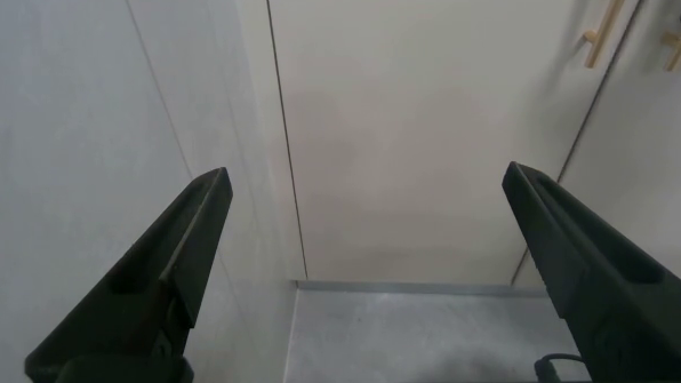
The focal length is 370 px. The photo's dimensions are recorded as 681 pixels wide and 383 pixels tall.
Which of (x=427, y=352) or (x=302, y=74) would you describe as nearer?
(x=302, y=74)

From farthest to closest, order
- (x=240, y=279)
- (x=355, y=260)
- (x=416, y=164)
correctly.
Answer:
(x=355, y=260), (x=416, y=164), (x=240, y=279)

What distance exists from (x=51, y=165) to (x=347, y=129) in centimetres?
37.2

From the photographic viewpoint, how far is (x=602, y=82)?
0.459m

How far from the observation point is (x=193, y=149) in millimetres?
297

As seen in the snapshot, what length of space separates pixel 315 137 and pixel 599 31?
0.349m

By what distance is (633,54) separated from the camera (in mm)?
432

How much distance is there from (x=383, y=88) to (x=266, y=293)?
1.093ft

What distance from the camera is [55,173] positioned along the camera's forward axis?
0.166 meters

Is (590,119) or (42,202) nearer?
(42,202)

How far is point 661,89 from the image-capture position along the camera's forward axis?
1.498 feet

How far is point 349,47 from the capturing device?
1.411 feet

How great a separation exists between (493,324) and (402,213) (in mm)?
373

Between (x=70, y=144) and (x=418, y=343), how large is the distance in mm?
727

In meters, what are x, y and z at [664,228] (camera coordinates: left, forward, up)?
(-0.537, 0.606, -0.061)

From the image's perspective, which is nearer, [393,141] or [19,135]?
[19,135]

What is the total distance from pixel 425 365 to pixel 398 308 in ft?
0.428

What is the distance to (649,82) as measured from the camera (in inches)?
17.80

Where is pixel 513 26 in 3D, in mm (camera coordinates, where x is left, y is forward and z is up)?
(-193, 413, 184)

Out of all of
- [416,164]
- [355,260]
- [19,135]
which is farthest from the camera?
[355,260]

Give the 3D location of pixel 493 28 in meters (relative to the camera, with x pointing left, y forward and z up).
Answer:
(-0.171, 0.414, 0.183)

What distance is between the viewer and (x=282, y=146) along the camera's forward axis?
0.518m

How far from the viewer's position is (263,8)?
1.313 feet
